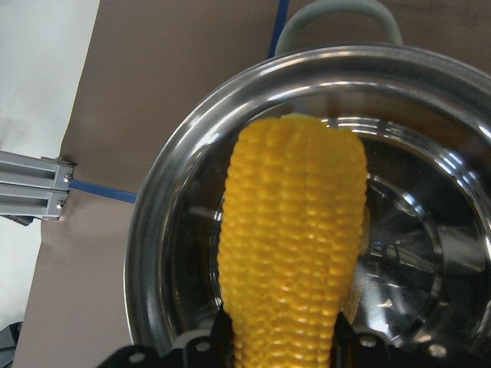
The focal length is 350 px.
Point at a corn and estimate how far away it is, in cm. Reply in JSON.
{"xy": [292, 218], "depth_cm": 11.9}
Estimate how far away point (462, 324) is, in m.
0.228
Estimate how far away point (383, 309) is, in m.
0.253
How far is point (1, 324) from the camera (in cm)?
51.3
